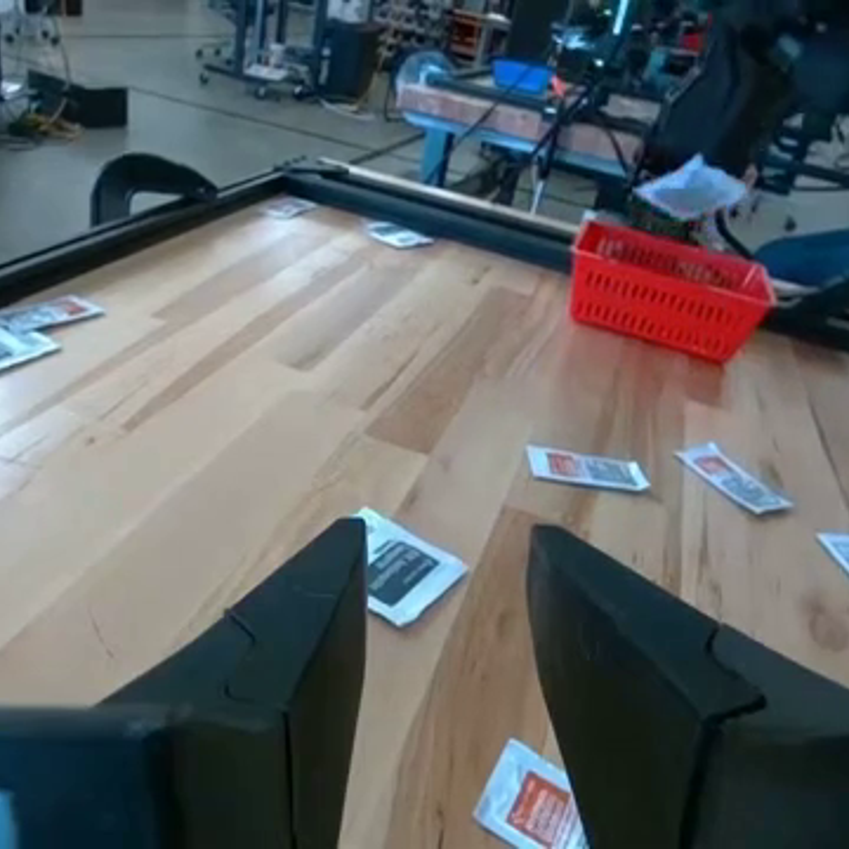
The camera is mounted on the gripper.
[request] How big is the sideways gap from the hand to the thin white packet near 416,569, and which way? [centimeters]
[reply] Left: 0.1 centimetres
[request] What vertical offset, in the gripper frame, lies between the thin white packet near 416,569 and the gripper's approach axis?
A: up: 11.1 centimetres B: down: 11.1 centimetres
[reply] B
